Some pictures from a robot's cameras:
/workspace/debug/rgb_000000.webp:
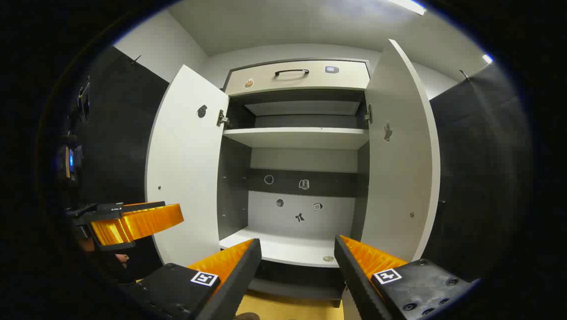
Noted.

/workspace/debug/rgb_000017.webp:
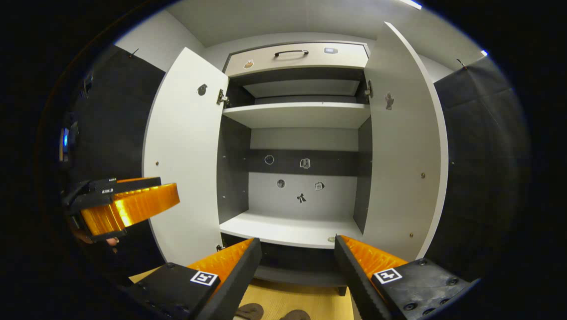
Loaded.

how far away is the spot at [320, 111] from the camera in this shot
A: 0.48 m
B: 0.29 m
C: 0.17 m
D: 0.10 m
A: 0.48 m
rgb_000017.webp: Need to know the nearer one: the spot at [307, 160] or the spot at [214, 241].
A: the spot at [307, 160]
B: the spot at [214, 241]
B: the spot at [214, 241]
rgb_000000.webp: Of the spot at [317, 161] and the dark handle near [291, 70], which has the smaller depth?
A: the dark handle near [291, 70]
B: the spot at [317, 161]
A: the dark handle near [291, 70]
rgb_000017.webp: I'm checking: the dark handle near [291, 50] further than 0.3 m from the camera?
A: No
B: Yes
B: Yes
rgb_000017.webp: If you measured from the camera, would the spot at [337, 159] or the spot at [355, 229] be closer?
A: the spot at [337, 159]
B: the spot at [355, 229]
B: the spot at [355, 229]
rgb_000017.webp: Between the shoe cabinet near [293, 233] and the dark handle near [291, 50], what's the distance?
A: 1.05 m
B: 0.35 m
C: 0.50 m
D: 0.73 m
D: 0.73 m
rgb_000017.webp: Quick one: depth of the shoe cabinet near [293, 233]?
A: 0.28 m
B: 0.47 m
B: 0.47 m
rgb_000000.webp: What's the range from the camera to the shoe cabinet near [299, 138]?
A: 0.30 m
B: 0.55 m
B: 0.55 m
